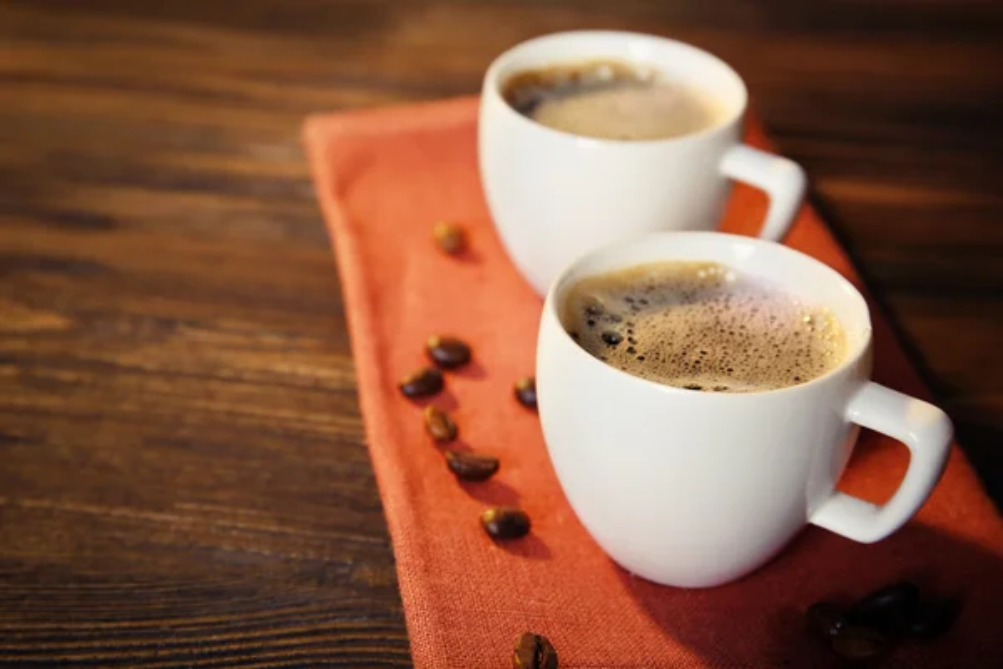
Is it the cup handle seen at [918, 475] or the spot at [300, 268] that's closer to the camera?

The cup handle seen at [918, 475] is nearer the lens.

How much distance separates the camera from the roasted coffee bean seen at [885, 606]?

The depth is 366 millimetres.

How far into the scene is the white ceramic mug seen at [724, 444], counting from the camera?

Depth: 343 millimetres.

